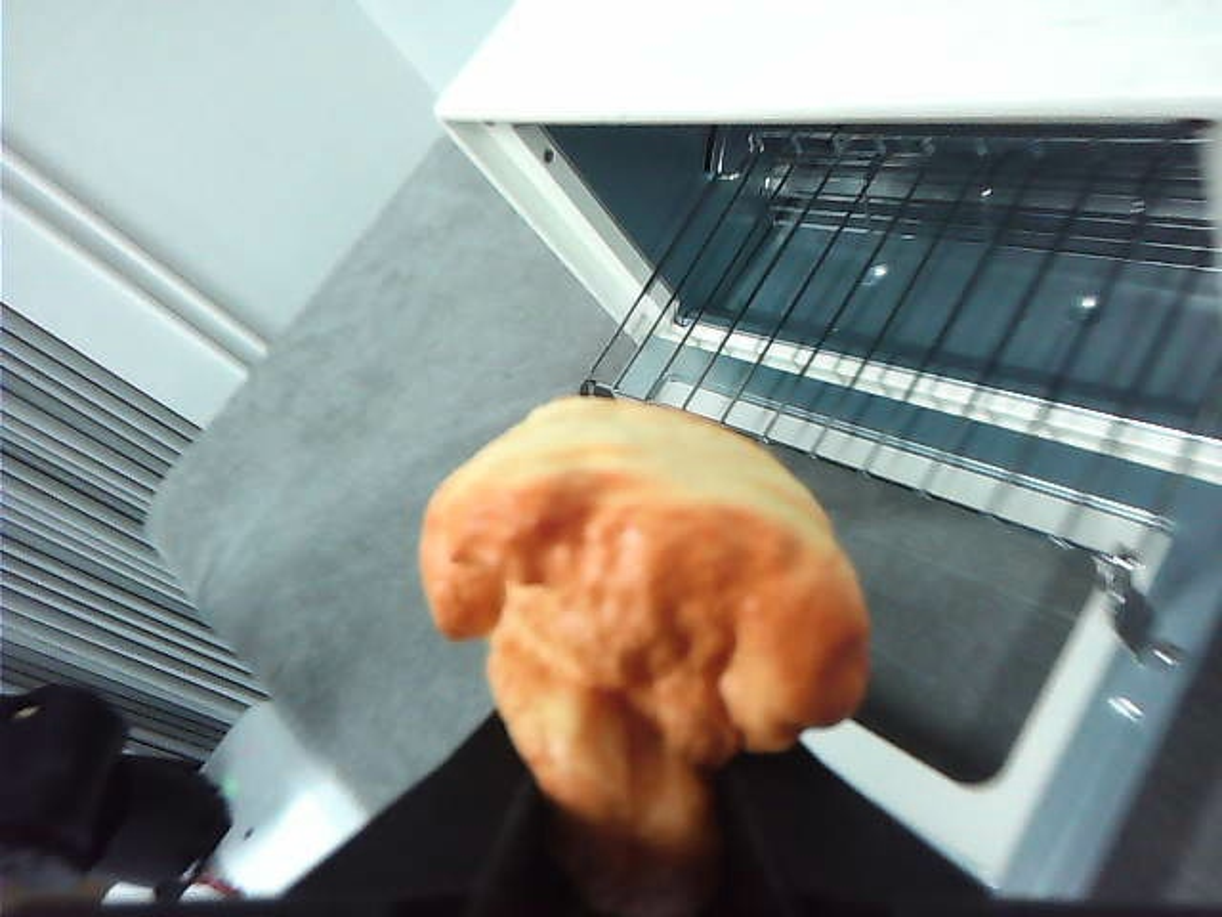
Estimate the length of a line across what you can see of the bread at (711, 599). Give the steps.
Physical size ≈ 3.8 cm
Edge pixels: (503, 719), (831, 531)
Size in pixels = sqrt((831 - 503)^2 + (719 - 531)^2) = 378 px
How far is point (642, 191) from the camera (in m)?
0.41
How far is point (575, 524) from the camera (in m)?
0.08
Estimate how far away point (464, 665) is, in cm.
46.9
